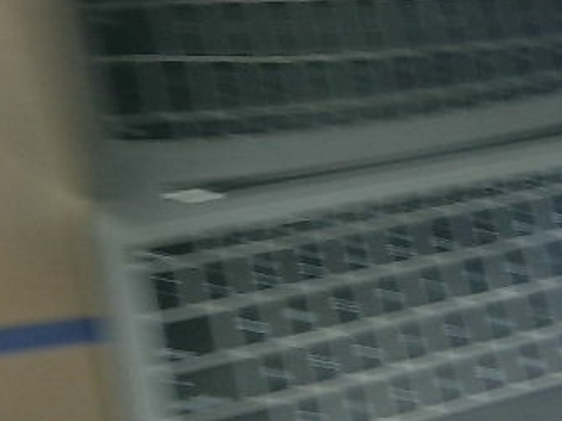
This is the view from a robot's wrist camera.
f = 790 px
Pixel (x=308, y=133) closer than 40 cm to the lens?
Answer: yes
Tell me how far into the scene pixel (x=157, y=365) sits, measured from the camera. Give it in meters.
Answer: 0.296 m
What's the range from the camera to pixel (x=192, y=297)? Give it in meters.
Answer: 0.301 m
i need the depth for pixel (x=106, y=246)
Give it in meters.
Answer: 0.298 m
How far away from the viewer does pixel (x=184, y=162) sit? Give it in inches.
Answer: 12.1 in
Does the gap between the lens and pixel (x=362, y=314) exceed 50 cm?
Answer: no
